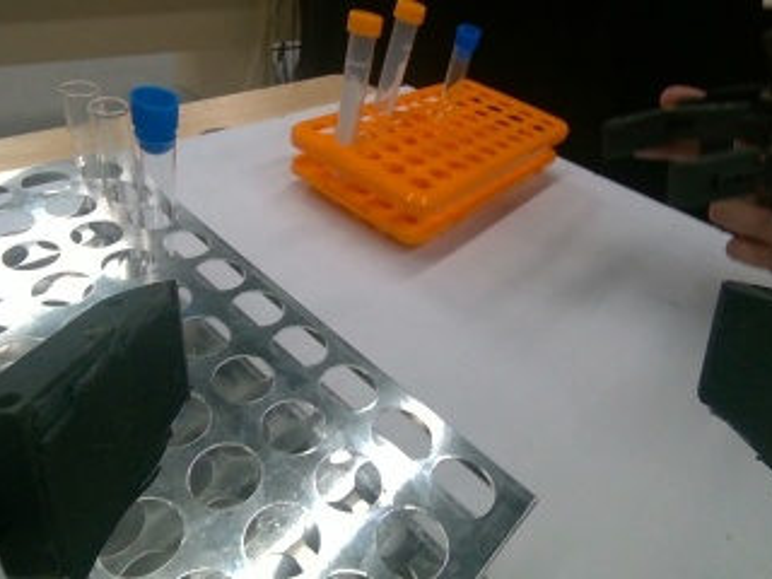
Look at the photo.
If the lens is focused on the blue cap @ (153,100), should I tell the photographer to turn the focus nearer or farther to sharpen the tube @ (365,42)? farther
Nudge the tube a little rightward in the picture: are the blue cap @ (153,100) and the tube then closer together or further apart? further apart
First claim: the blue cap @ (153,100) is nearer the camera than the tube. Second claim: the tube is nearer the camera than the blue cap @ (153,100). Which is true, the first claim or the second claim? the first claim
